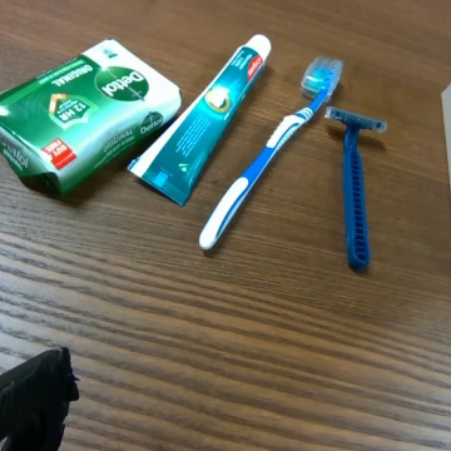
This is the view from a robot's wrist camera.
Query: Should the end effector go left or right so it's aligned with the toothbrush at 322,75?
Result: Right
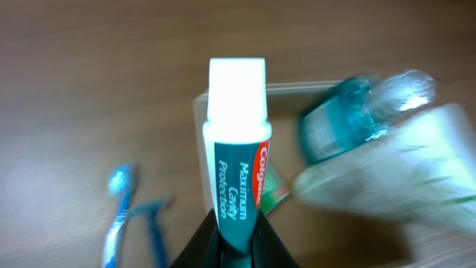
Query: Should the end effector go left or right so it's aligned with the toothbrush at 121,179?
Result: Left
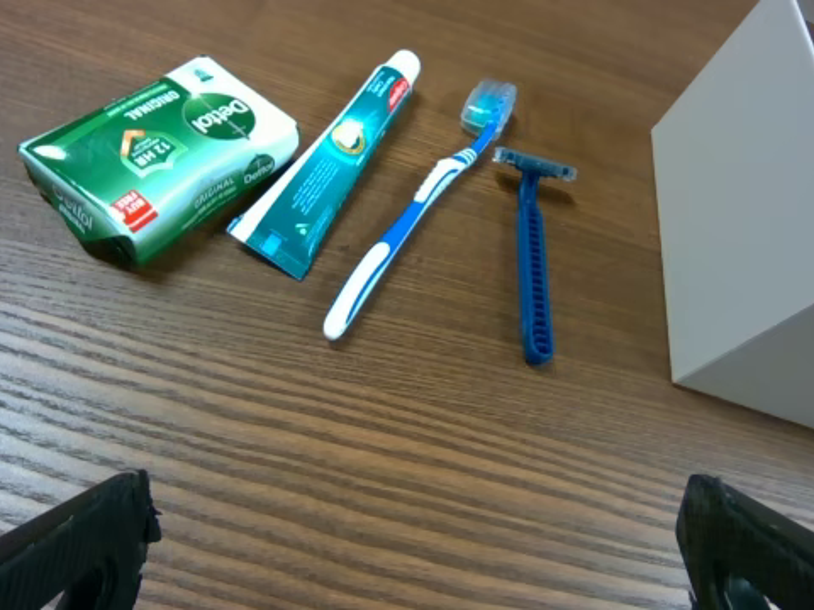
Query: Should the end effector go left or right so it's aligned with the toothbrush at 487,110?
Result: Right
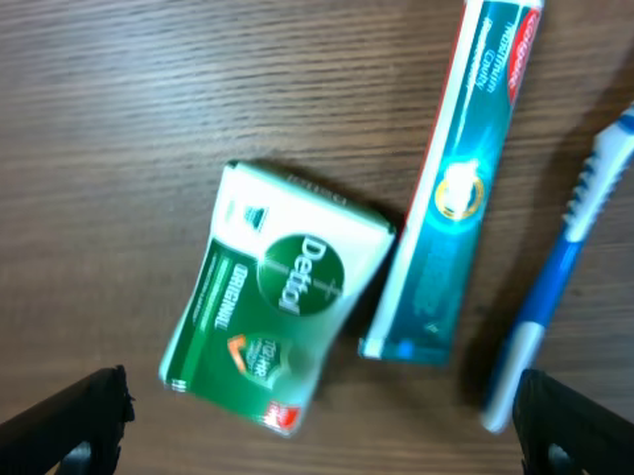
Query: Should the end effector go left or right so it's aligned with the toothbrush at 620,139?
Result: Right
